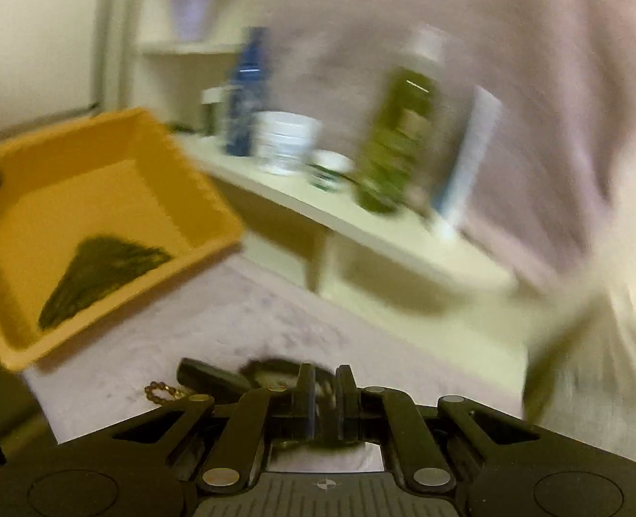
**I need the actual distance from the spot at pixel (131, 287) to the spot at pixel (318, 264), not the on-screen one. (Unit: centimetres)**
Roughly 17.8cm

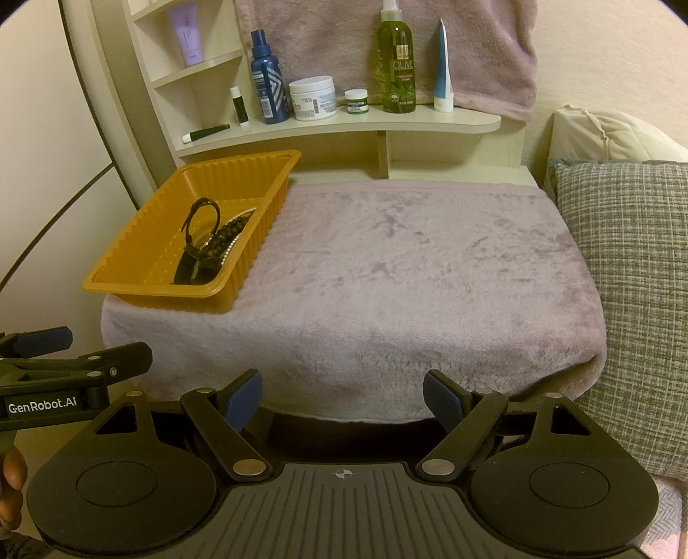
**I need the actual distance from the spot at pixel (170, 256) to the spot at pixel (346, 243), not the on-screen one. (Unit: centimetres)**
Roughly 24.8cm

